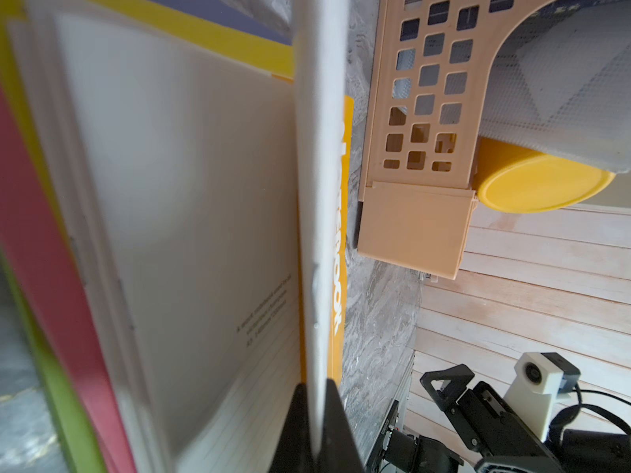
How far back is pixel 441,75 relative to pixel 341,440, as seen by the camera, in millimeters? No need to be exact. 145 mm
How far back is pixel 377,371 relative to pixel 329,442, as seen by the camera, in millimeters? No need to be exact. 384 mm
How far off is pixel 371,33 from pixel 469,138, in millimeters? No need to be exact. 114 mm
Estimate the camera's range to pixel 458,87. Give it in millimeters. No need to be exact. 205 mm
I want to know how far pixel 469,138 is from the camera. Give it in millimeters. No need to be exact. 205 mm
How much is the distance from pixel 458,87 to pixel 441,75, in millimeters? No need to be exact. 17 mm
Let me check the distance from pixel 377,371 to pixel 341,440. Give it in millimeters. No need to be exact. 431 mm
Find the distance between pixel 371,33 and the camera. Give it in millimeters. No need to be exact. 223 mm
